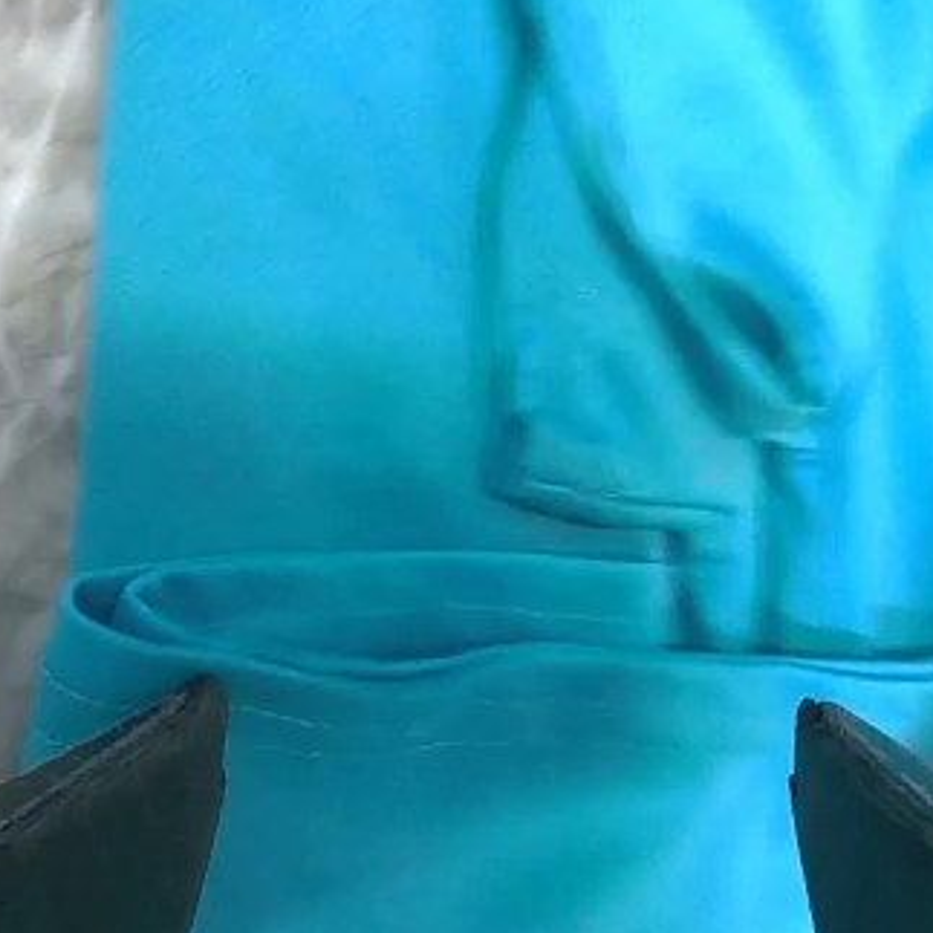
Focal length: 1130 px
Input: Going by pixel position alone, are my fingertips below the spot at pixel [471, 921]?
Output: no
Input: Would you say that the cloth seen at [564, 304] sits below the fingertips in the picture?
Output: no
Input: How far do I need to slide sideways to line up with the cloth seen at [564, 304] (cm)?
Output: right: 0.7
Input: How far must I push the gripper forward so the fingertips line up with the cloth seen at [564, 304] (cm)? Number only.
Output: 7.7
